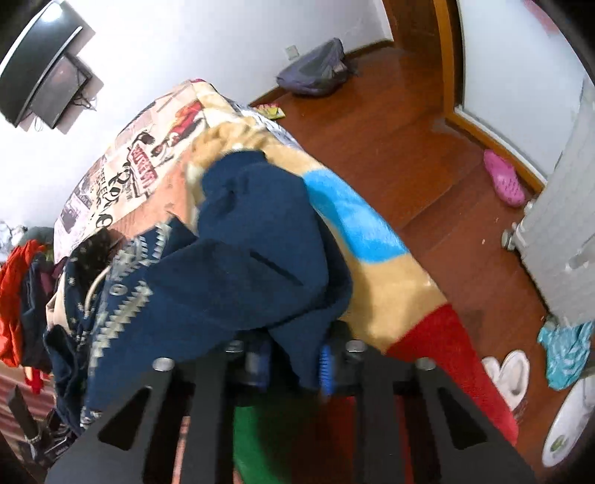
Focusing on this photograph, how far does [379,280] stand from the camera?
0.419 feet

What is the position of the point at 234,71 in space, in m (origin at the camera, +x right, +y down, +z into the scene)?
(-0.331, -1.054, 1.047)

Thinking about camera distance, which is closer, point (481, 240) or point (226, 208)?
point (226, 208)

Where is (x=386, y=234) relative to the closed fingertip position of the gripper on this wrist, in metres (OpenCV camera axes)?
(0.067, -0.046, 0.021)

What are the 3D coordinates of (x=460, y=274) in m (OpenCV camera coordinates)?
(0.490, 0.078, 0.524)

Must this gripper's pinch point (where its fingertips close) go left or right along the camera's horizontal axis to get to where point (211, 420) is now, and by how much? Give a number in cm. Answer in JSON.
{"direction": "left", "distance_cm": 2.2}

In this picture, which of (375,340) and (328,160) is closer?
(375,340)

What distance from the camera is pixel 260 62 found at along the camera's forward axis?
41.61 inches

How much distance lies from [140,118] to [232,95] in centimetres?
86.5

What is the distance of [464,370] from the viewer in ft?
0.28

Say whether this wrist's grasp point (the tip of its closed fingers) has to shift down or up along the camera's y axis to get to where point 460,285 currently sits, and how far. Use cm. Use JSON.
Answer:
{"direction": "down", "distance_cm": 7.1}

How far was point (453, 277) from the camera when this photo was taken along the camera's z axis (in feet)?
1.74

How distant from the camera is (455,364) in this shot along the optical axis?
8.8 centimetres

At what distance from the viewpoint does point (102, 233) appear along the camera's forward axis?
0.911ft

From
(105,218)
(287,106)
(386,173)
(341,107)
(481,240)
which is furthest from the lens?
(287,106)

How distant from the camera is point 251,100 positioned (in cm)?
125.2

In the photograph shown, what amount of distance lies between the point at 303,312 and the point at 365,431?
0.06 m

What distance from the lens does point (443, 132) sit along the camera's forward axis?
2.315ft

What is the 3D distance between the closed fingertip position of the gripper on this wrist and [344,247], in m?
0.05

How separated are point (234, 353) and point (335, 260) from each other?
6.6 cm

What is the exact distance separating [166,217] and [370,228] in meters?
0.17

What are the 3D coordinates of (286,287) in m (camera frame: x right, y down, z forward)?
(-0.001, 0.017, 0.099)

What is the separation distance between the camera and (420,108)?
801 millimetres

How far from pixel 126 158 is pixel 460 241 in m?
1.01

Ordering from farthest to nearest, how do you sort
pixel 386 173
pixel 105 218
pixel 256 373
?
pixel 386 173 > pixel 105 218 > pixel 256 373

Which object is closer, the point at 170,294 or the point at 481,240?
the point at 170,294

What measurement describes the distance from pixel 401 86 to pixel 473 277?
104.3 centimetres
